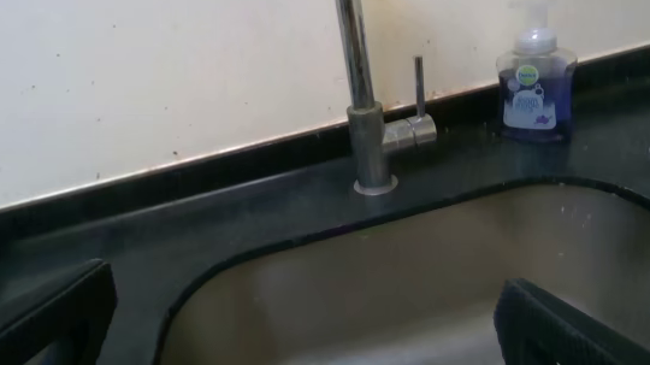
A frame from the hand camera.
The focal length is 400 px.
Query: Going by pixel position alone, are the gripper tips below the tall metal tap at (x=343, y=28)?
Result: yes
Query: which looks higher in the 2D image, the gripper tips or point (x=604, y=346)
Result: the gripper tips
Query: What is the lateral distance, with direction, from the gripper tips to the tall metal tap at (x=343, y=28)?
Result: 1.2 in to the right
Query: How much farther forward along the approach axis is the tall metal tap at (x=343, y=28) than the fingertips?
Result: 12.9 in
